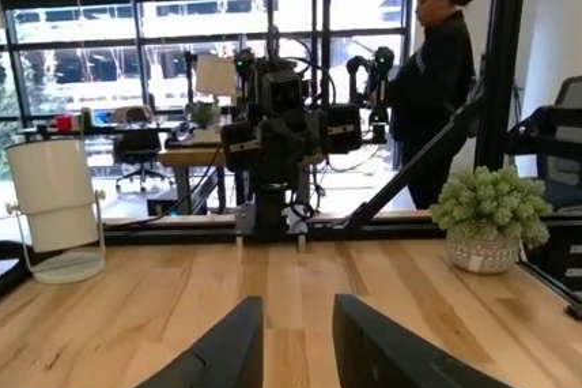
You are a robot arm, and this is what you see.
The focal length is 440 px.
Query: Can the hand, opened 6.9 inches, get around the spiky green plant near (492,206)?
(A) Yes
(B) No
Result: A
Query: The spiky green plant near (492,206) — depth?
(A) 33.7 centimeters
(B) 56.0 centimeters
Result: B
